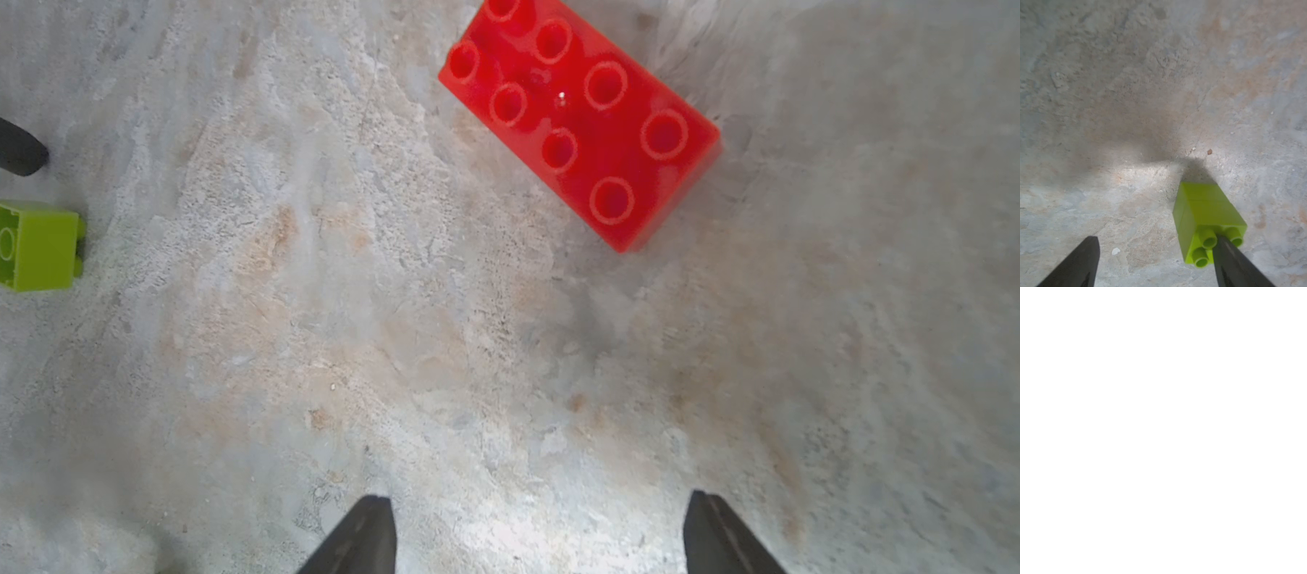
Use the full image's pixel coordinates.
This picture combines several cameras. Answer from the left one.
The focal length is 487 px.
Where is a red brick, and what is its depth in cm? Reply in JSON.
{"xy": [577, 108], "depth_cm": 11.0}
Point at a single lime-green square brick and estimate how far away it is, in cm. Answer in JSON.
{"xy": [30, 249], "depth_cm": 20.2}
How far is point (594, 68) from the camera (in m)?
0.104
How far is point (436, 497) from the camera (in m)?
0.148
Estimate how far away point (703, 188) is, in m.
0.118
